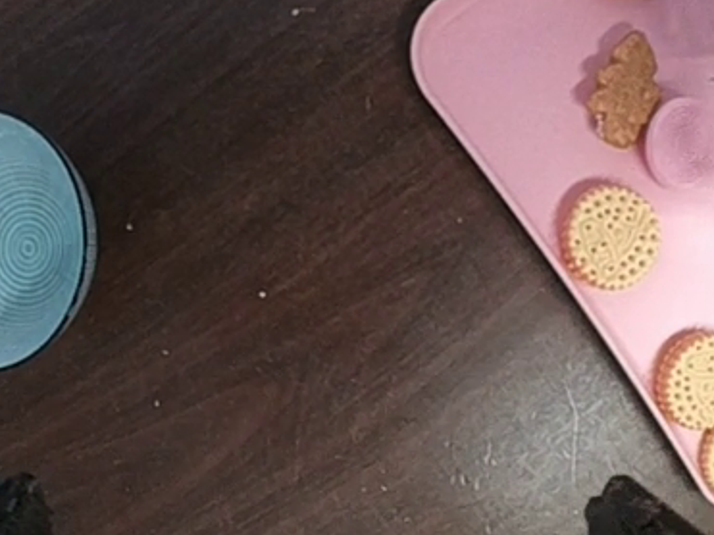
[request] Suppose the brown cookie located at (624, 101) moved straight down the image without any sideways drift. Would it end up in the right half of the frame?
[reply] Yes.
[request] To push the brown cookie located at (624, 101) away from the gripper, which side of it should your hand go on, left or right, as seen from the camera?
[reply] Left.
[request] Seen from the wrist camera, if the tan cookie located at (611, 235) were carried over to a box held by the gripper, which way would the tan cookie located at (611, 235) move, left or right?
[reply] Left.
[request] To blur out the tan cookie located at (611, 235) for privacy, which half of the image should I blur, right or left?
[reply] Right.
